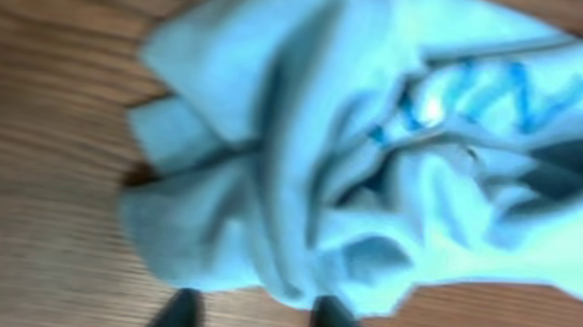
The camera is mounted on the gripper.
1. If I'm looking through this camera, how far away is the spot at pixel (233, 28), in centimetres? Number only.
16.0
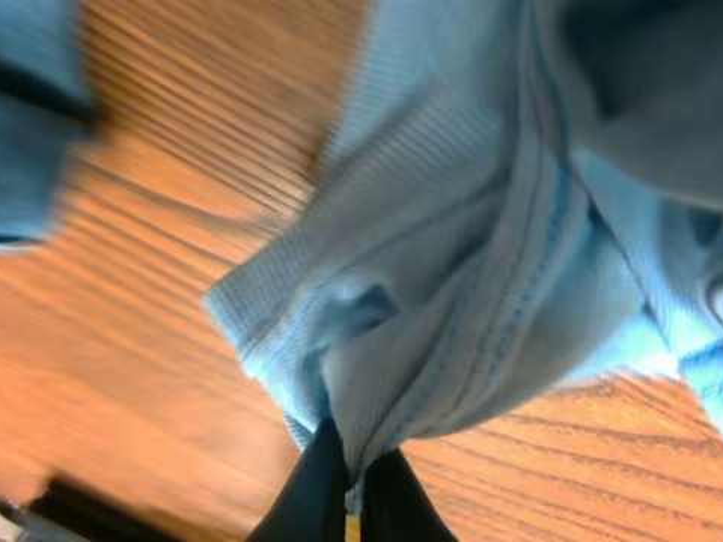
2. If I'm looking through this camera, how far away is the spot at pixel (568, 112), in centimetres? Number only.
9.5
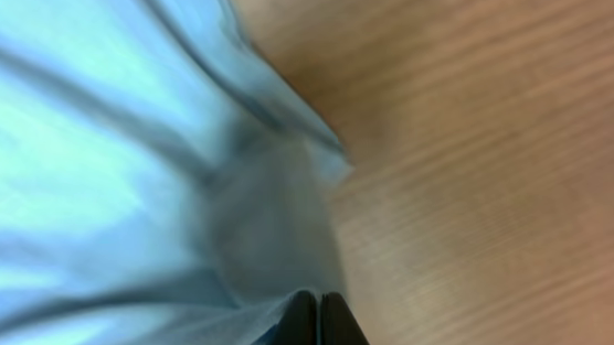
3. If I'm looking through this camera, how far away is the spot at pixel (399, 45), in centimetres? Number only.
14.6
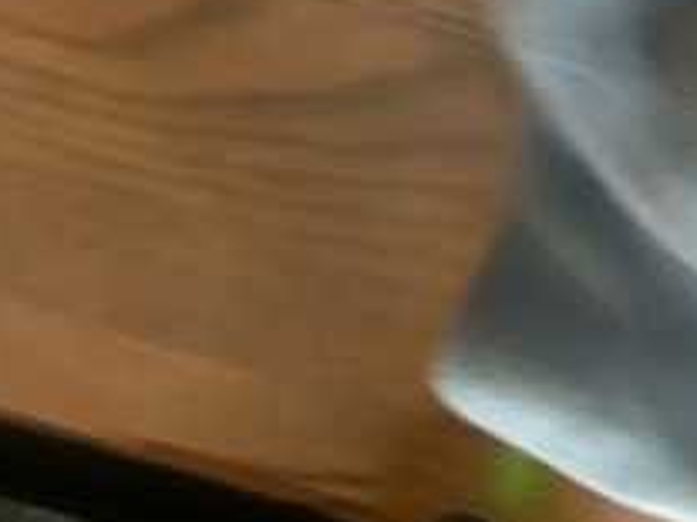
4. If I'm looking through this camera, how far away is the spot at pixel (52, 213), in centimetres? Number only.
21.9
